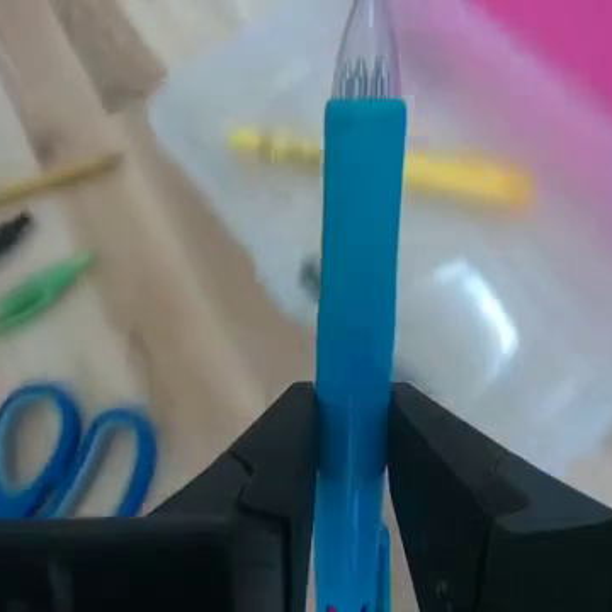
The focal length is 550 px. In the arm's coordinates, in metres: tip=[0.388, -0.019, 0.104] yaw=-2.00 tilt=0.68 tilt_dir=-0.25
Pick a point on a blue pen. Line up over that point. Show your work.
Blue pen: at (356, 255)
Spot straight below the gripper: (347, 403)
Offset right in the picture ≈ 0.003 m
Offset up in the picture ≈ 0.021 m
Picture right, in the arm's axes = (cos(yaw), sin(yaw)) = (cos(-2.00), sin(-2.00)) = (-0.416, -0.909)
Picture up, in the arm's axes = (-sin(yaw), cos(yaw)) = (0.909, -0.416)
Move = offset right · picture right + offset up · picture up = 0.003 · (-0.416, -0.909) + 0.021 · (0.909, -0.416) = (0.018, -0.011) m
Target = tip + move = (0.388, -0.019) + (0.018, -0.011) = (0.406, -0.030) m
Length of the move = √(0.018² + (-0.011)²) = 0.021 m
Lined up to begin with (within 0.02 m)? 0.021 ≥ 0.02, so no
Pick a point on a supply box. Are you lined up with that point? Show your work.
Supply box: at (599, 323)
Spot straight below the gripper: (347, 403)
Offset right in the picture ≈ 0.094 m
Offset up in the picture ≈ 0.045 m
Picture right, in the arm's axes = (cos(yaw), sin(yaw)) = (cos(-2.00), sin(-2.00)) = (-0.416, -0.909)
Picture up, in the arm's axes = (-sin(yaw), cos(yaw)) = (0.909, -0.416)
Move = offset right · picture right + offset up · picture up = 0.094 · (-0.416, -0.909) + 0.045 · (0.909, -0.416) = (0.002, -0.104) m
Target = tip + move = (0.388, -0.019) + (0.002, -0.104) = (0.390, -0.123) m
Length of the move = √(0.002² + (-0.104)²) = 0.104 m
Lined up (within 0.02 m)? 0.104 ≥ 0.02, so no
